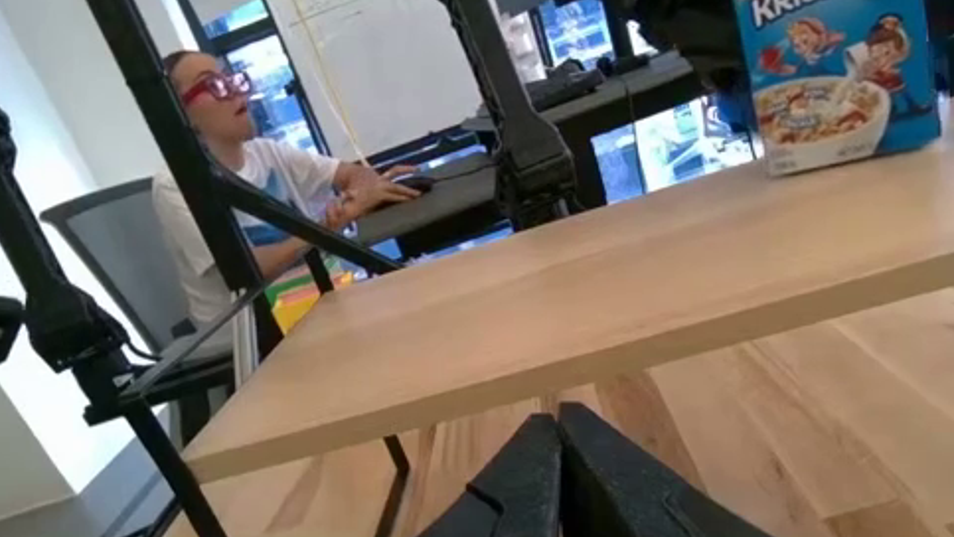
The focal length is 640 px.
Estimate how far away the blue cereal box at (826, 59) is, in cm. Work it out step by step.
Real size: about 7.8 cm
Opposite edges: (749, 69), (927, 47)
Size in pixels = sqrt((927 - 749)^2 + (69 - 47)^2) = 179 px
Distance = focal length * real size / size in pixels = 640 * 7.8 / 179 = 27.9 cm
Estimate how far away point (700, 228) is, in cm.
29.5
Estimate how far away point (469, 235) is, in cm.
116.6
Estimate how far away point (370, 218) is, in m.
1.277
